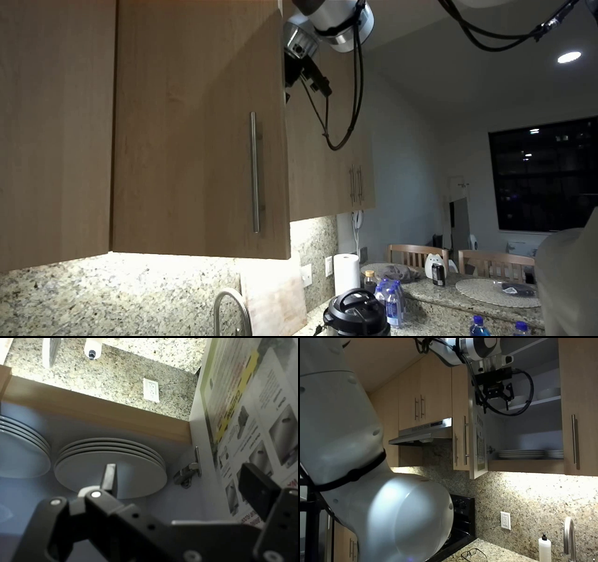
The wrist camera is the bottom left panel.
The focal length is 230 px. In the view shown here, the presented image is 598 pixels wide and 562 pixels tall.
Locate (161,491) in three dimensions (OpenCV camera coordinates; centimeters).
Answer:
(3.5, 11.4, 62.4)

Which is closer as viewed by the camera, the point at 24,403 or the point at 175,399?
the point at 24,403

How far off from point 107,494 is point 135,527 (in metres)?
0.034

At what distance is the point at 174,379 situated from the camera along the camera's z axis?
107.5 cm

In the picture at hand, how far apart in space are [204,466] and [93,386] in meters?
0.587

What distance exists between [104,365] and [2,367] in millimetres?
573

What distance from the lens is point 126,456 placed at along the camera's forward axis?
1.526 ft

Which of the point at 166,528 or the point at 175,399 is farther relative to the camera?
the point at 175,399

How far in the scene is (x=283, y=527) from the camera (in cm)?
8.8

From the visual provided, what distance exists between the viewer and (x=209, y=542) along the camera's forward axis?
0.284ft

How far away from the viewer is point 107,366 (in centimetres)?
94.2

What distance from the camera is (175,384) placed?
1.067m

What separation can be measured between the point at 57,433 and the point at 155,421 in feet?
0.693

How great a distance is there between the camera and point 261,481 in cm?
13.7

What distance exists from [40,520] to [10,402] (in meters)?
0.381

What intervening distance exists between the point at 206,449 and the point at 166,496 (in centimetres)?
19.9

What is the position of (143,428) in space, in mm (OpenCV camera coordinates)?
(-11, -47, 487)

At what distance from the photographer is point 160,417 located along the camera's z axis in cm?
52.5

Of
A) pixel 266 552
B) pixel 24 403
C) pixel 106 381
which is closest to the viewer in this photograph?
pixel 266 552

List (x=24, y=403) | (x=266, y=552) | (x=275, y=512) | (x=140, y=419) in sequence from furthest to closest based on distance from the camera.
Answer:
(x=140, y=419) > (x=24, y=403) > (x=275, y=512) > (x=266, y=552)

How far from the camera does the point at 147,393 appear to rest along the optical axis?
964 millimetres

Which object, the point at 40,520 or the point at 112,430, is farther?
the point at 112,430

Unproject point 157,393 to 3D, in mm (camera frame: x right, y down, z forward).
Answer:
(36, -244, 989)
